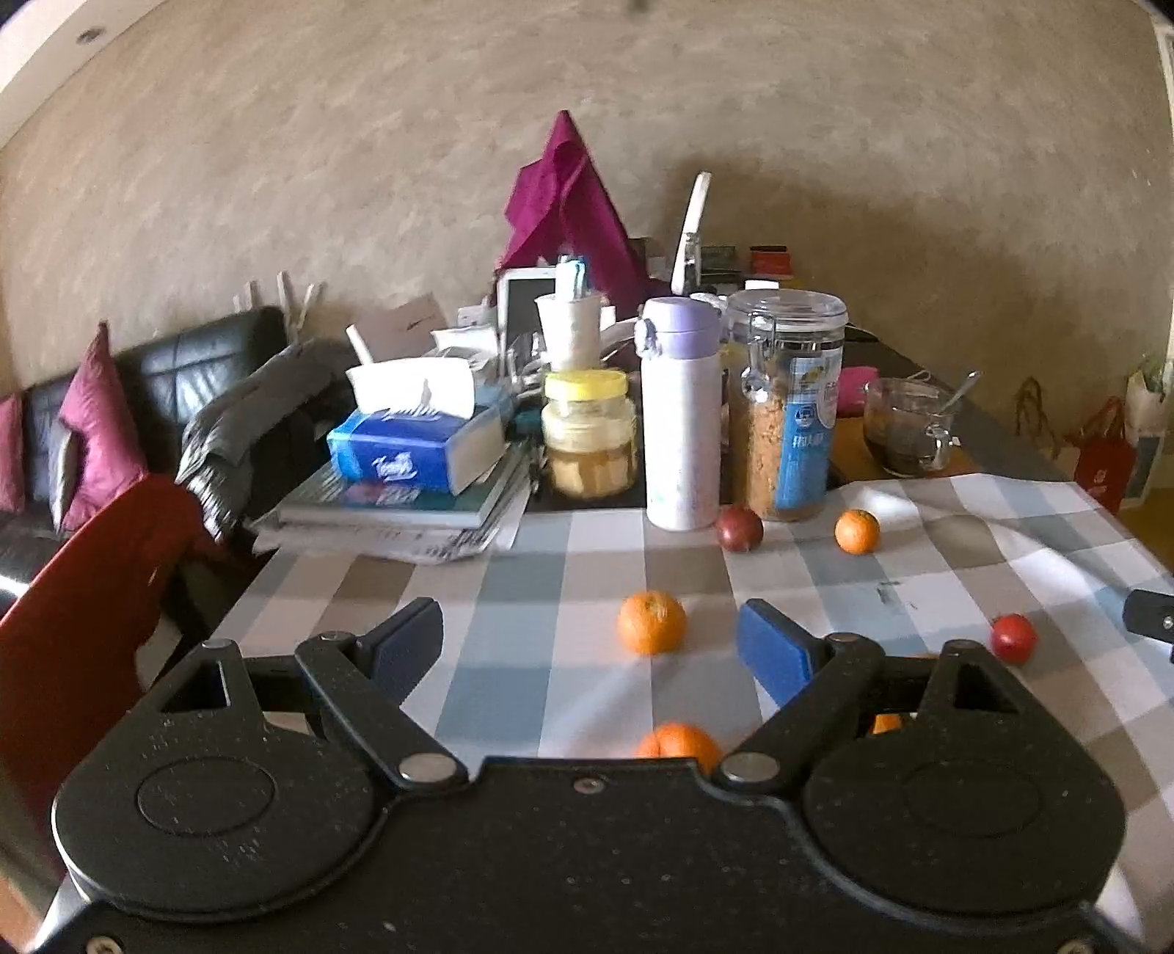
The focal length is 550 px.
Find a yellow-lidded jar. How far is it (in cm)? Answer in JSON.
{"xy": [590, 431], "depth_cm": 49.1}
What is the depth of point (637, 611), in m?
0.336
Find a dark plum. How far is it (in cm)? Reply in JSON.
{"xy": [738, 527], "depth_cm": 42.0}
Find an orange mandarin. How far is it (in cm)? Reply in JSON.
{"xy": [652, 621], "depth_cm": 33.0}
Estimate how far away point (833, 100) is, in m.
1.160
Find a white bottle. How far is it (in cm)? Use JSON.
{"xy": [682, 411], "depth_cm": 42.1}
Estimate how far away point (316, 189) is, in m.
1.365
